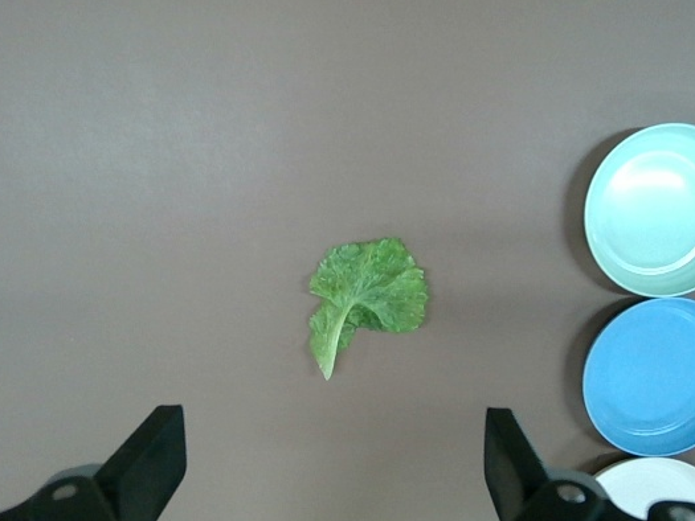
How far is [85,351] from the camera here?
0.597m

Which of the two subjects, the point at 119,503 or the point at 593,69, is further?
the point at 593,69

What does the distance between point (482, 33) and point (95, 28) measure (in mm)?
415

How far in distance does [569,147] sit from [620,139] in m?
0.061

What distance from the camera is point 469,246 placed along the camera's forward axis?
591 millimetres

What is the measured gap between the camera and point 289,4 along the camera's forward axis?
0.542m

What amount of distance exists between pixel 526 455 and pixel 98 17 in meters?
0.599

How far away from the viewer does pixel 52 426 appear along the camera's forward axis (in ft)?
2.002

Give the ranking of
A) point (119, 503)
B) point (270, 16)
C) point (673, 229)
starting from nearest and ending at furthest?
point (119, 503), point (270, 16), point (673, 229)

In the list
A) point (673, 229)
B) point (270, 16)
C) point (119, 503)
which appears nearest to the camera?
point (119, 503)

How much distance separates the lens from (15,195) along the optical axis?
56.6 cm

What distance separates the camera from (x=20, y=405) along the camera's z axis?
605mm

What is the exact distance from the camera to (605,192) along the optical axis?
0.573m

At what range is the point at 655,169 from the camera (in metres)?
0.569

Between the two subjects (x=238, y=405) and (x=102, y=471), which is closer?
(x=102, y=471)

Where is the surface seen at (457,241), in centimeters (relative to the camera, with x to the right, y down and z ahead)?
(12.7, -2.2, 58.9)

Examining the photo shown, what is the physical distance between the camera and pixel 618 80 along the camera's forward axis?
0.564 metres

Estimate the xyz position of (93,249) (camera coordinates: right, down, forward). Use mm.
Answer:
(-282, -13, 578)

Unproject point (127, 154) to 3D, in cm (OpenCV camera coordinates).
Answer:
(-23.9, -11.6, 56.2)

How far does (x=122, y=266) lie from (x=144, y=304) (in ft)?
0.163

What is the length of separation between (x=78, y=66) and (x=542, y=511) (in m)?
0.607

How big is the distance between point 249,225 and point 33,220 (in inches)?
9.24
